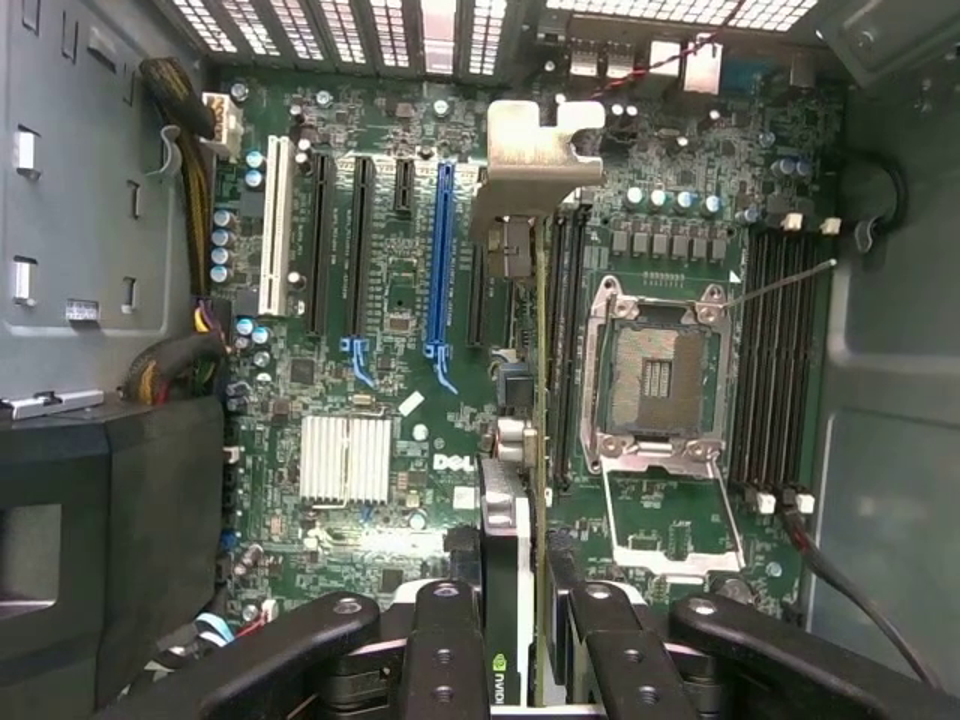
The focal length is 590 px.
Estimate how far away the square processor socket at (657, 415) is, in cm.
28.9
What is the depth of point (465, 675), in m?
0.080
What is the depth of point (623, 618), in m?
0.102
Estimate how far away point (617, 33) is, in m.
0.278
